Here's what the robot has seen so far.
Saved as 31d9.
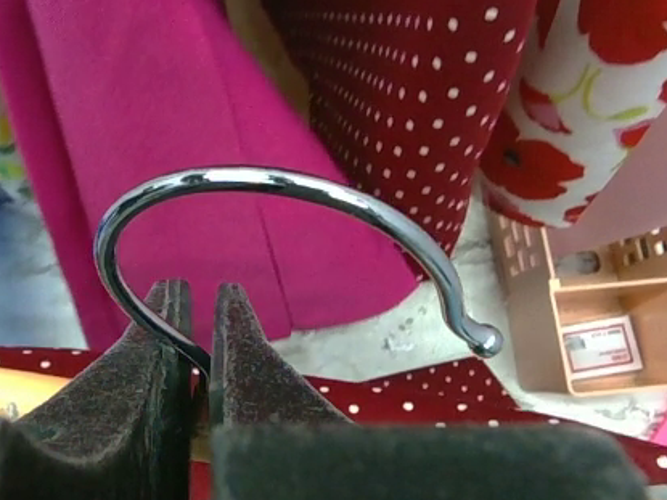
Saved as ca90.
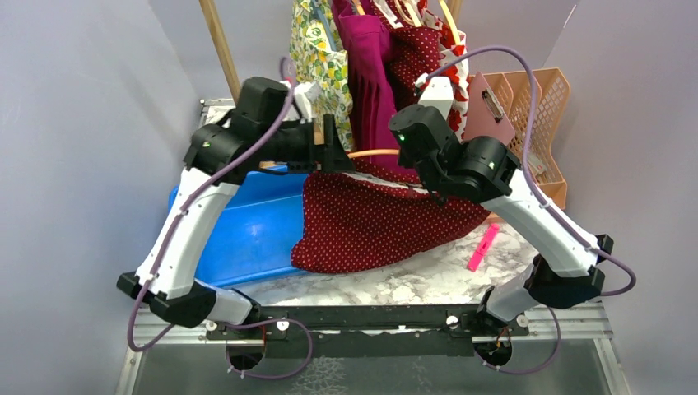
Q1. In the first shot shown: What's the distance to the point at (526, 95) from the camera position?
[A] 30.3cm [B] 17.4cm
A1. A

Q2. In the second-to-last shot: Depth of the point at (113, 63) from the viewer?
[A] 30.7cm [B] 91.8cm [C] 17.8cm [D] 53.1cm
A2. C

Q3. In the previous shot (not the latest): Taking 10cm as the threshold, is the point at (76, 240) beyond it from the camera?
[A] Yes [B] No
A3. A

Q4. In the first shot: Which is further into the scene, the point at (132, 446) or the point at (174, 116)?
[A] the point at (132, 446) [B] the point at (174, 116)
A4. B

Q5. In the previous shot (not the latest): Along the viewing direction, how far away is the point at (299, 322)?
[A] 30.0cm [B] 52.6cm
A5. A

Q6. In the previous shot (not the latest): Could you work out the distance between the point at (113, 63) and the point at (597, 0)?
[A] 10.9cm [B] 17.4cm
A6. B

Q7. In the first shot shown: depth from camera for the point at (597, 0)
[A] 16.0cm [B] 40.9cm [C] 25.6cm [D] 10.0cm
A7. C

